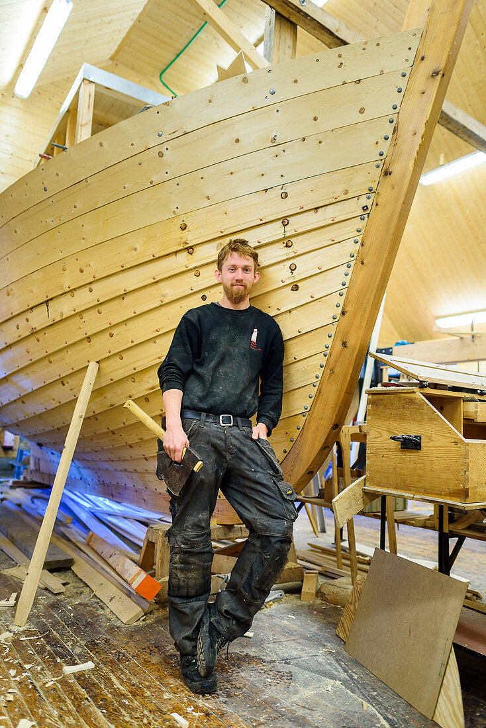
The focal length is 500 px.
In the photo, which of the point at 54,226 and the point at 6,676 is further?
the point at 54,226

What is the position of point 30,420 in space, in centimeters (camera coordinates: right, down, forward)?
(-149, 40, 352)

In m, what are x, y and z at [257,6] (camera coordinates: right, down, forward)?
(0.15, -3.70, 5.22)

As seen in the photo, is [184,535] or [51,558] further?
[51,558]

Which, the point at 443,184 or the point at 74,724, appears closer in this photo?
the point at 74,724

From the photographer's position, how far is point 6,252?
308 cm

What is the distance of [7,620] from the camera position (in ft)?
6.83

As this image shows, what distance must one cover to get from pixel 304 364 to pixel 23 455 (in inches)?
214

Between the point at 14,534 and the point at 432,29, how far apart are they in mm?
3428

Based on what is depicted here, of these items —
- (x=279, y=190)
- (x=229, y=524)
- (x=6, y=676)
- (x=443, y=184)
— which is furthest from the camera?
(x=443, y=184)

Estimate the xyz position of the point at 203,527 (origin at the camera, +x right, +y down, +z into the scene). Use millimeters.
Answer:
(-134, 558, 1719)

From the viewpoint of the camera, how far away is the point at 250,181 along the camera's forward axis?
205cm

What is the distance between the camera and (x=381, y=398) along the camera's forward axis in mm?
1838

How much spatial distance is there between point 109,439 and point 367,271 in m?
1.75

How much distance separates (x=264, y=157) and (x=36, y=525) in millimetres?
2865

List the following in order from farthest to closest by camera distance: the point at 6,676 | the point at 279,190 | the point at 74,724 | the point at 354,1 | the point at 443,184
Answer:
the point at 443,184
the point at 354,1
the point at 279,190
the point at 6,676
the point at 74,724

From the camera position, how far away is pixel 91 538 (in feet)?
9.73

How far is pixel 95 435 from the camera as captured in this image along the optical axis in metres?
2.96

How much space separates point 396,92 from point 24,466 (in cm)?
532

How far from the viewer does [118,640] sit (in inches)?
76.0

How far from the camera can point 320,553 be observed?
3.53 m

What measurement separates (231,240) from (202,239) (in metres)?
0.19

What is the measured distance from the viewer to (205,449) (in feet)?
5.73
